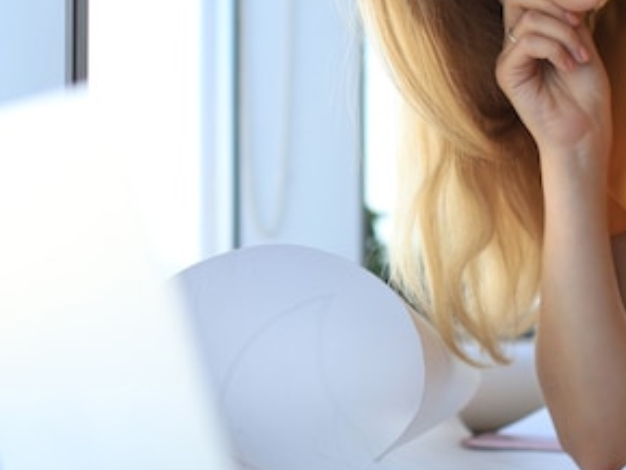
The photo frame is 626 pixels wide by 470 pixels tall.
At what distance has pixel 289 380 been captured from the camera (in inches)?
51.2

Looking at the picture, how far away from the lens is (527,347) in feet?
8.16

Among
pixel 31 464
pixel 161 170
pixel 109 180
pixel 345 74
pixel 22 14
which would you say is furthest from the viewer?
pixel 345 74

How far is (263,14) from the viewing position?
3220 millimetres

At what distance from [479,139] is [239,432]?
0.48 meters

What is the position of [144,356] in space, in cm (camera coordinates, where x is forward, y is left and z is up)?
(56, 6, -4)

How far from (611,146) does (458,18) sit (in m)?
0.20

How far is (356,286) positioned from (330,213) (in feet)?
6.41

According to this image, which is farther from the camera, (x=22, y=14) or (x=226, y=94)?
(x=226, y=94)

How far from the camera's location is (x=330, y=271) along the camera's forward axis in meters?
1.30

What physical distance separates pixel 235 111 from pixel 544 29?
175 cm

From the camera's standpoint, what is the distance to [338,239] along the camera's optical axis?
10.8 ft

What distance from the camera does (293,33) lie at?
3219mm

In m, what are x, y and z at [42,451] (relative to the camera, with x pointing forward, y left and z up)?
(0.73, 0.12, -0.10)

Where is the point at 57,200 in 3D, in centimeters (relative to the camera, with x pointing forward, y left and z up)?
(60, 9, 1)

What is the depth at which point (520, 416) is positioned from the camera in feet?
7.16

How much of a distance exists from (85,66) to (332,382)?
327mm

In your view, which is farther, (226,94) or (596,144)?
(226,94)

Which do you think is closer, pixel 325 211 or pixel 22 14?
pixel 22 14

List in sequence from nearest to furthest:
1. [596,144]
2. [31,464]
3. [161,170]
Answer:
[31,464], [596,144], [161,170]

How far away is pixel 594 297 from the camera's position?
5.14ft

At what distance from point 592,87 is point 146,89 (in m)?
0.99

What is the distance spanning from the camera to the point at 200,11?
296cm
